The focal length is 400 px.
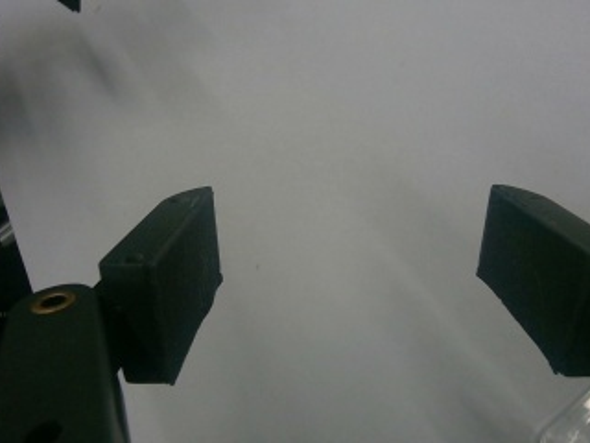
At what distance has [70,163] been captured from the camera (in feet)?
0.921

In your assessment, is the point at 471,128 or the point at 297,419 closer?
the point at 297,419

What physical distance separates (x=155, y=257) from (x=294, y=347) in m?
0.117

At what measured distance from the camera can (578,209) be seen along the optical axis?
0.527 feet

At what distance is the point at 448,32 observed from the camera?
22.3cm

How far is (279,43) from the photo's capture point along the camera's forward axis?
263 mm

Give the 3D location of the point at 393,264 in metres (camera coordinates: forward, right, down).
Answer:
(0.177, 0.044, 0.019)

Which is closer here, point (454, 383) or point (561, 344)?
point (561, 344)

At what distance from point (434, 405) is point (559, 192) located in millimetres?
104

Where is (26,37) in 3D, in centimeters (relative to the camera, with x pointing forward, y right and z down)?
(37.7, -24.1, -16.6)

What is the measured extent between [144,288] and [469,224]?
14.5 cm

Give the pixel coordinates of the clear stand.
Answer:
(579, 418)

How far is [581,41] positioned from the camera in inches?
7.59

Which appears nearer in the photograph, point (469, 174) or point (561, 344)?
point (561, 344)

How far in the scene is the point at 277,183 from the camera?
217mm

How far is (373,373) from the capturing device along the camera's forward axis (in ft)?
0.530

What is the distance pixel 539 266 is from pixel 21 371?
93 mm

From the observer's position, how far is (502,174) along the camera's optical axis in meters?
0.178
